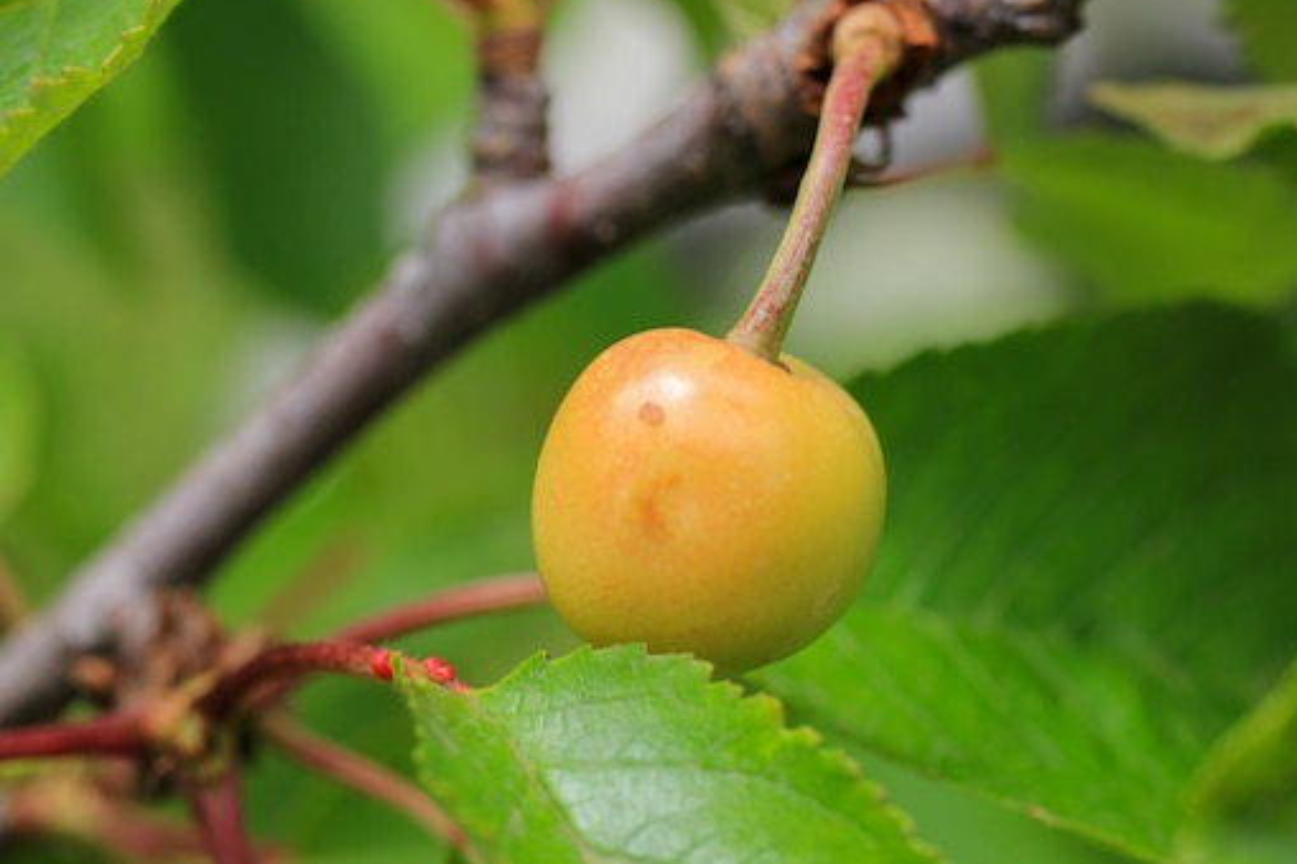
### The fruit stem @ x=821, y=174: how long (inches)? A rough figure will do.
I make the fruit stem @ x=821, y=174 about 1 inch.

### the depth at the fruit stem @ x=821, y=174 (inches)? A rough figure will do.
I'd estimate 7 inches.

### Work out how far the cherry @ x=722, y=452 is from the camera's viewpoint. In inches, please. A rough figure will do.
Maybe 7 inches.

